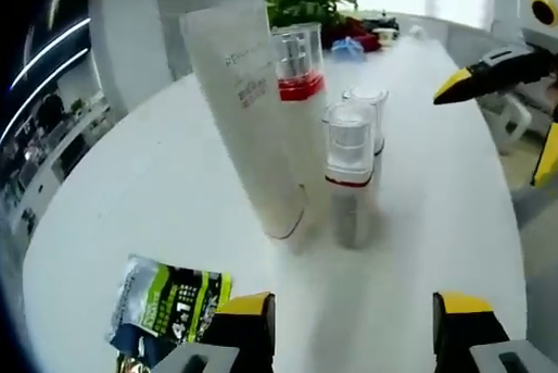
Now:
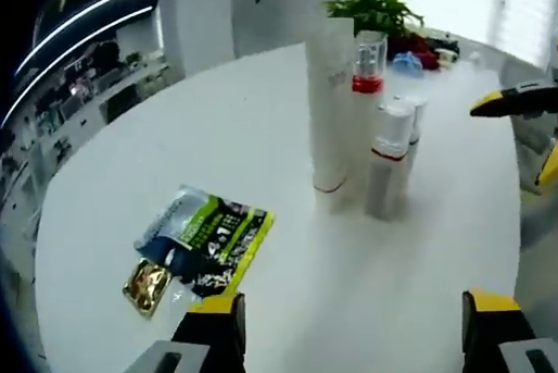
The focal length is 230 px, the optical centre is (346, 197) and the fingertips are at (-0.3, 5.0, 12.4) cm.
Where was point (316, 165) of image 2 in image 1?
[261, 212]
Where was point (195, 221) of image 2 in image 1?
[151, 300]
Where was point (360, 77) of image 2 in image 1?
[292, 80]
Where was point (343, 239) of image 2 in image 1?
[315, 285]
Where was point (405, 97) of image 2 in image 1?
[355, 93]
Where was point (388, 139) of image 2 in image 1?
[344, 161]
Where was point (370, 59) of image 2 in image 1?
[300, 52]
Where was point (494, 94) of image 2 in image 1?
[460, 73]
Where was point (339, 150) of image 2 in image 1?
[284, 185]
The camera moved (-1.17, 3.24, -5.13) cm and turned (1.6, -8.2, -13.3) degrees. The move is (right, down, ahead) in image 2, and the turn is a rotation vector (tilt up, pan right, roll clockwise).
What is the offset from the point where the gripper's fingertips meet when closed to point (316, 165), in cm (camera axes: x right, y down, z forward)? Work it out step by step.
Match in image 1: (261, 212)
Lens distortion: small
Without the rotation = (261, 212) rotated by (-1.6, 8.2, 13.3) degrees = (295, 202)
Disparity in y = 202 − 165 = 37 px
Pixels from centre = 202 − 197 = 5 px
Depth = (focal length × move down − pixels from centre × move ahead) / disparity = (230 × 3.24 − 5 × (-5.13)) / 37 = (745.2 − (-25.65)) / 37 = 770.85 / 37 = 20.8 cm
Right of the camera = (x − centre x) × depth / focal length = (316 − 346) × 20.8 / 230 = -2.7 cm
Down from the camera = (y − centre y) × depth / focal length = (165 − 197) × 20.8 / 230 = -2.9 cm
Offset = (right, down, depth) − fingertips = (-2.7, -2.9, 20.8) − (-0.3, 5.0, 12.4) = (-2.4, -7.9, 8.4) cm
Between the fingers? no
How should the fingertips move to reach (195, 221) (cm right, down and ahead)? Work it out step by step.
Match in image 1: (151, 300)
Lens distortion: too large to triangulate
Depth by eye ≈ 22.2 cm
Right of the camera ≈ -17.5 cm
Down from the camera ≈ 2.8 cm
Offset = (right, down, depth) − fingertips = (-17.5, 2.8, 22.2) − (-0.3, 5.0, 12.4) = (-17.2, -2.2, 9.8) cm
Between the fingers? no
